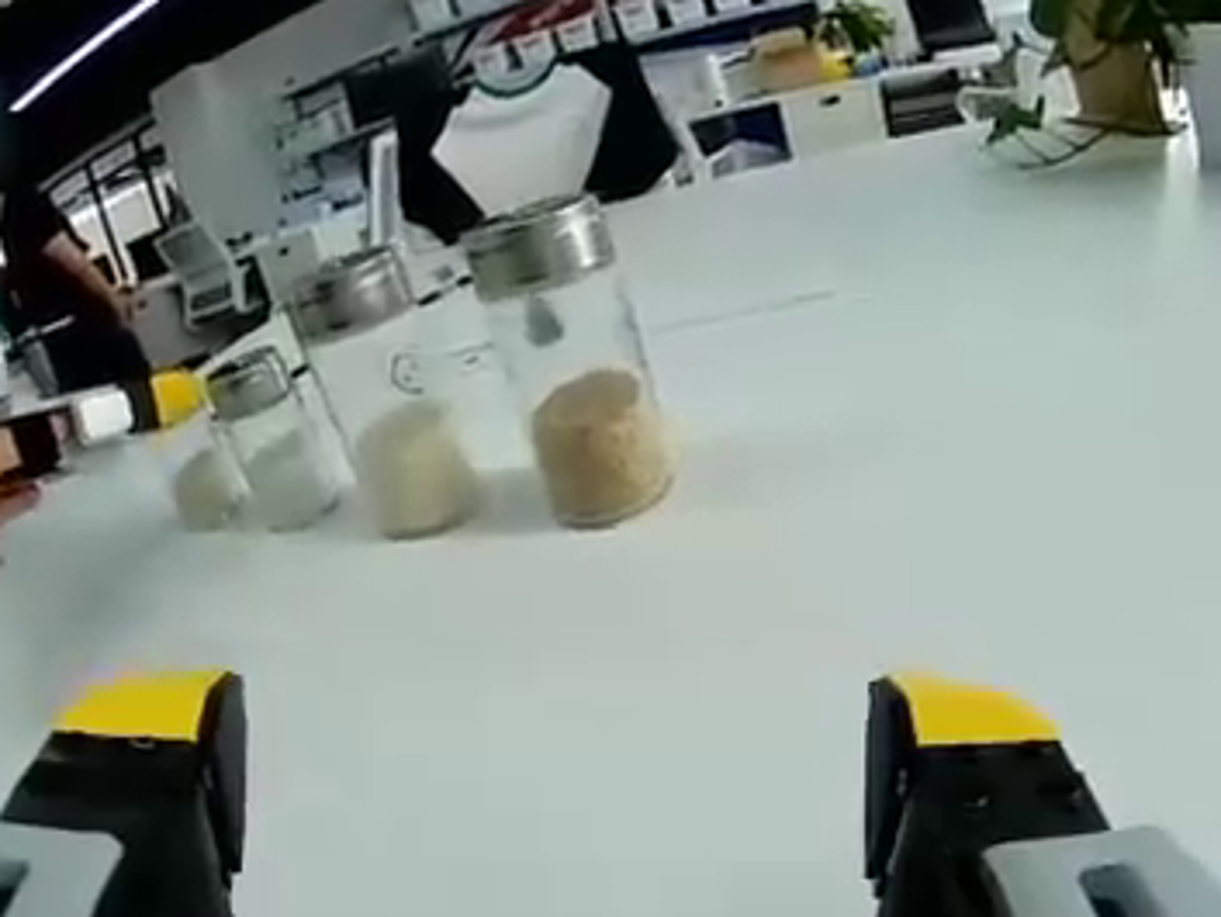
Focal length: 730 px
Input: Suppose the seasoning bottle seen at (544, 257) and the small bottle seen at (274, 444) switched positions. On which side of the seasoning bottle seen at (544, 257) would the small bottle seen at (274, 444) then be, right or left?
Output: right
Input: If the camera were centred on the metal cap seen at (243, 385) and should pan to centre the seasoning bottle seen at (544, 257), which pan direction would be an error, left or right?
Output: left
